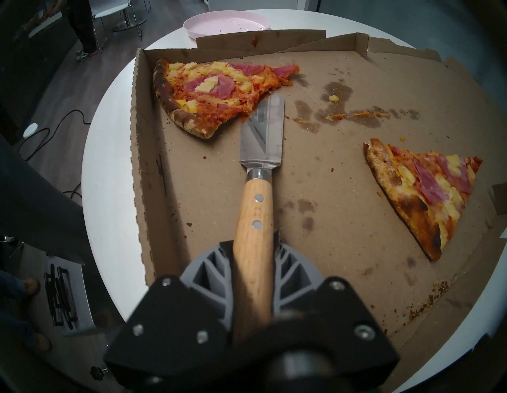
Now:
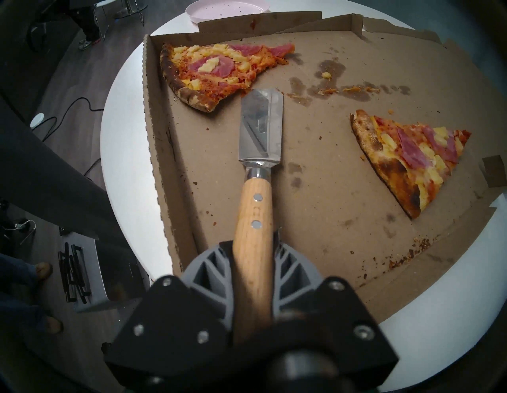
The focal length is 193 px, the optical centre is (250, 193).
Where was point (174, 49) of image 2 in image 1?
[170, 66]
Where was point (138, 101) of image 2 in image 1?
[126, 123]
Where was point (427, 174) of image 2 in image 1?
[444, 209]
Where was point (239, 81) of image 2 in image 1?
[241, 103]
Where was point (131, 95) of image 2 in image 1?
[119, 115]
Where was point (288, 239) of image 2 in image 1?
hidden
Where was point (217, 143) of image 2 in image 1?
[215, 175]
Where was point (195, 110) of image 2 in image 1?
[191, 135]
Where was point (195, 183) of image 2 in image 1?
[189, 224]
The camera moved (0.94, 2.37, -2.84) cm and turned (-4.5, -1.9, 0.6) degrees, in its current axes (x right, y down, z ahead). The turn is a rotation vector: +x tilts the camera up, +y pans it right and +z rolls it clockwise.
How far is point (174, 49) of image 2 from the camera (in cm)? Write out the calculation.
Same point in image 1: (170, 66)
Lens distortion: too large to triangulate
Estimated depth ~ 27.9 cm
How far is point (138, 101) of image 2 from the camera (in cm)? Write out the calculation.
Same point in image 1: (126, 123)
Lens distortion: too large to triangulate
Estimated depth ~ 25.2 cm
